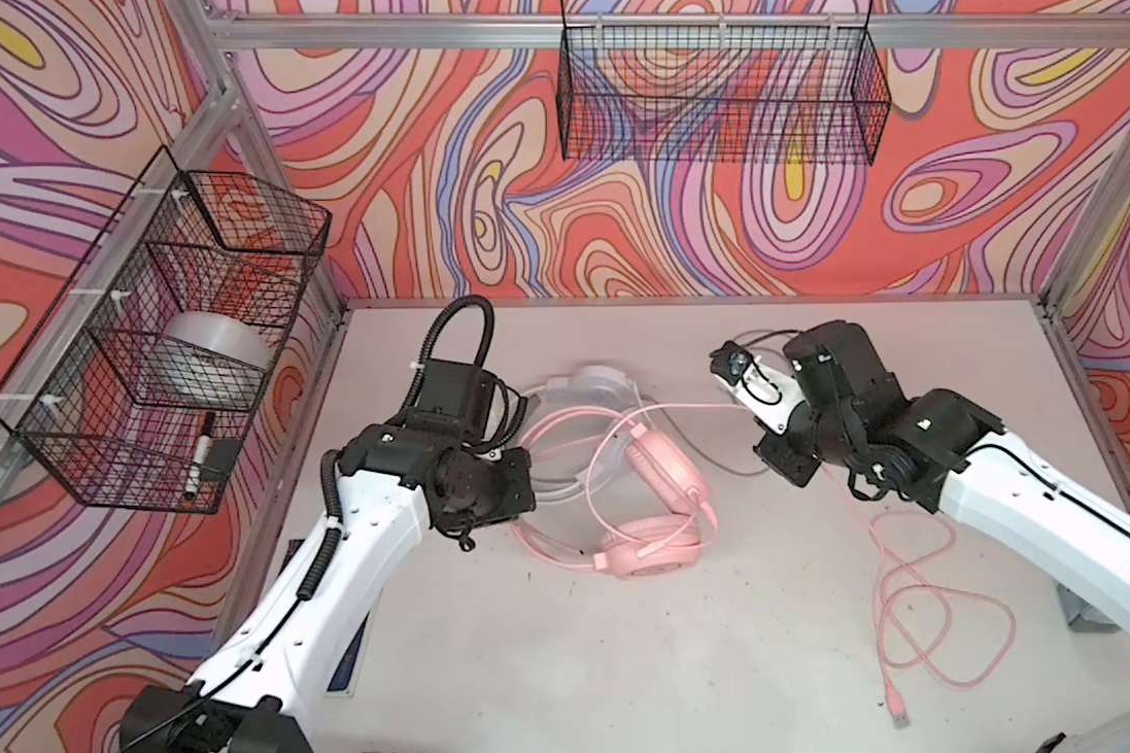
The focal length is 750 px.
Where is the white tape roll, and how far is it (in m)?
(196, 355), 0.711 m
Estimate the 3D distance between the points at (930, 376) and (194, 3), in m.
1.080
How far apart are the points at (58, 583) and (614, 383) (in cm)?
61.6
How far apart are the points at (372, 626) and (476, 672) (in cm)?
13.7
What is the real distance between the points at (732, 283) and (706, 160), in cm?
23.5
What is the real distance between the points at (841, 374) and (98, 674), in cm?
76.9
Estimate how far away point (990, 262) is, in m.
1.245
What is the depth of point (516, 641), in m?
0.884
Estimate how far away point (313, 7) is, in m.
0.921
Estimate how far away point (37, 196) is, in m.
0.682
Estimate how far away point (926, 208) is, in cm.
116.5
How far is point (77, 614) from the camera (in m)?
0.722
